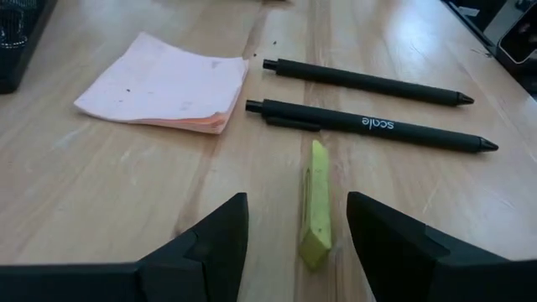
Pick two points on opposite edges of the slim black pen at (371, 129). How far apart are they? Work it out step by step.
True size ≈ 14.7 cm
Endpoints: (246, 108), (497, 150)
Size in pixels = √((497 - 246)² + (150 - 108)²) = 254 px
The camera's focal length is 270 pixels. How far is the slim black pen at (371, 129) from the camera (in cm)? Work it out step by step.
Distance = focal length × true size / size in pixels = 270 × 14.7 / 254 = 15.6 cm
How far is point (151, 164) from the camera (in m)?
0.12
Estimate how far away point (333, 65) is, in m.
0.20
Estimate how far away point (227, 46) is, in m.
0.20
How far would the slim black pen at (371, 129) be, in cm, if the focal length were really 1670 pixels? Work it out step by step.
Distance = focal length × true size / size in pixels = 1670 × 14.7 / 254 = 96.6 cm
